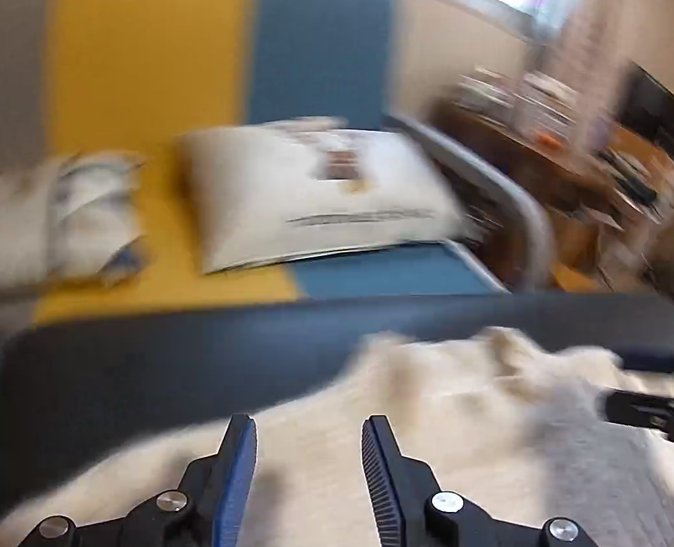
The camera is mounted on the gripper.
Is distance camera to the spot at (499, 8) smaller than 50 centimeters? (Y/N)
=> N
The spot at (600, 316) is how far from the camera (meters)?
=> 0.366 meters
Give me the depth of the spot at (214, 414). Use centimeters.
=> 18.6 centimeters
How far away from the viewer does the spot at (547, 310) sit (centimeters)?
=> 34.8 centimeters
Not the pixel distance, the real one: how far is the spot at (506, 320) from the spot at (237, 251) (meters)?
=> 0.391 meters
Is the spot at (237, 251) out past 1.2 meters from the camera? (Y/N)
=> N
